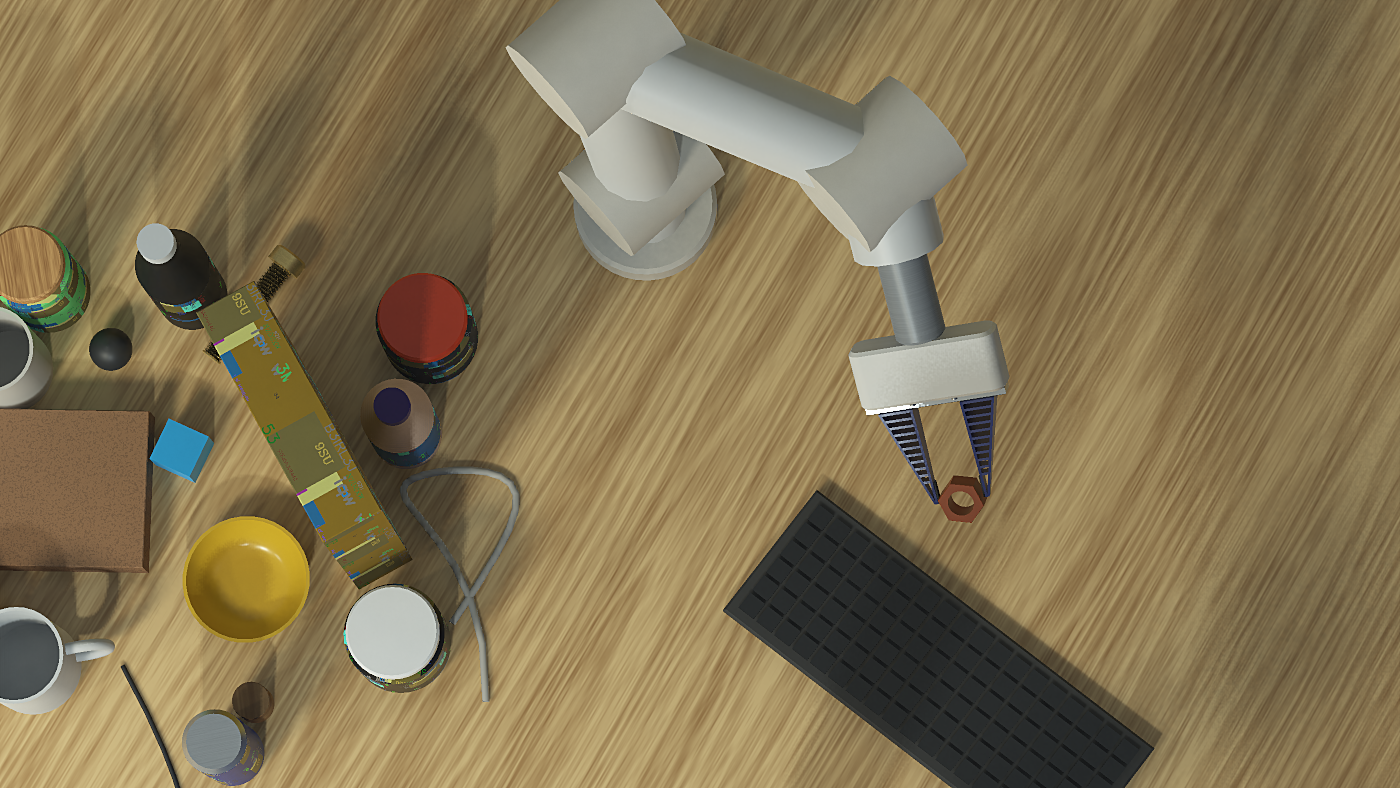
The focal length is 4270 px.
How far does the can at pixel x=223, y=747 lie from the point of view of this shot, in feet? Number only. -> 11.4
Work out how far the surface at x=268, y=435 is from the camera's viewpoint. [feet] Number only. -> 11.0
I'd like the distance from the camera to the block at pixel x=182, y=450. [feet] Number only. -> 11.8
